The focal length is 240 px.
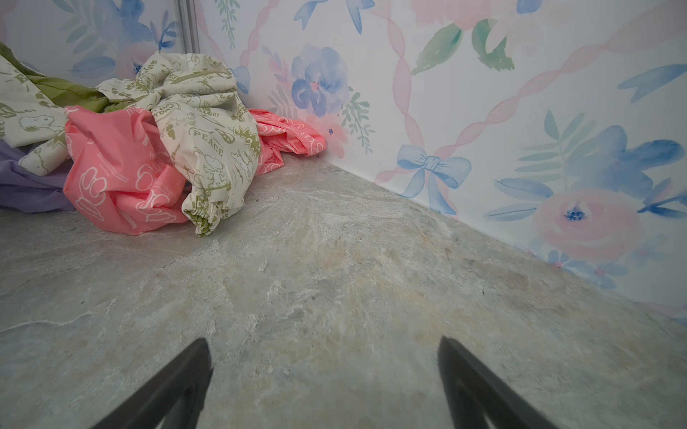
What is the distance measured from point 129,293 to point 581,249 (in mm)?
703

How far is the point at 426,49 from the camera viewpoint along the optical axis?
0.424 metres

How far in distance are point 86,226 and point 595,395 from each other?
65.0cm

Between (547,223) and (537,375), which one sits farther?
(547,223)

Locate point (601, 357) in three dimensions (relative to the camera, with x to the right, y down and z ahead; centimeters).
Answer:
(35.7, 17.3, 31.1)

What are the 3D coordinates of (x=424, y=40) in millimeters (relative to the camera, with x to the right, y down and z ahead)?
(174, -285, 421)

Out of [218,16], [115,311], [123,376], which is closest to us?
[123,376]

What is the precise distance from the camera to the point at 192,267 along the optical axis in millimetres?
301

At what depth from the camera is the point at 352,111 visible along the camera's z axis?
1.752 feet

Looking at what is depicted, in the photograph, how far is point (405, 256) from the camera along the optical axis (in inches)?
15.12

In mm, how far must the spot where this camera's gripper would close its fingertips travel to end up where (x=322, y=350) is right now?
183

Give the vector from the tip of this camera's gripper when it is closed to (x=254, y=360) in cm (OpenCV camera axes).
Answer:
(-6.9, 8.5, 14.4)

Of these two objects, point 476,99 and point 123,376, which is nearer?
point 123,376

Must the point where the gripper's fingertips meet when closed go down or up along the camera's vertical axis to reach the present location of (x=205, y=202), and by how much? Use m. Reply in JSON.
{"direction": "up", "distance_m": 0.064}

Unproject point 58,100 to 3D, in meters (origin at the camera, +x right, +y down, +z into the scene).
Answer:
(-0.399, -0.160, 0.360)

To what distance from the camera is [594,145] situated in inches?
14.69

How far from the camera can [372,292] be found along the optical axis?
1.059 feet

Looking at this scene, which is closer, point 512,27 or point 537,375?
point 537,375

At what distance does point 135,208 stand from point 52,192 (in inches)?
6.01

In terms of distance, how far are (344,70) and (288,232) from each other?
1.148ft

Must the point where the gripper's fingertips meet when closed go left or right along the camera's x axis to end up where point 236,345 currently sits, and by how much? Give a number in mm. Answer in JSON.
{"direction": "left", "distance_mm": 89}

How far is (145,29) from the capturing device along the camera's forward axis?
57.2 cm

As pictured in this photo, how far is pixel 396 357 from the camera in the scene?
0.866 feet

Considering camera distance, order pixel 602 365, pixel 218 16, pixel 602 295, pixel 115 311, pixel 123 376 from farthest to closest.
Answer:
pixel 218 16
pixel 602 295
pixel 602 365
pixel 115 311
pixel 123 376

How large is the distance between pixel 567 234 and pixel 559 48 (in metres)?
0.292

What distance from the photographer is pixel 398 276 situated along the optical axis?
1.151 ft

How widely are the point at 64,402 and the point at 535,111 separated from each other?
25.83 inches
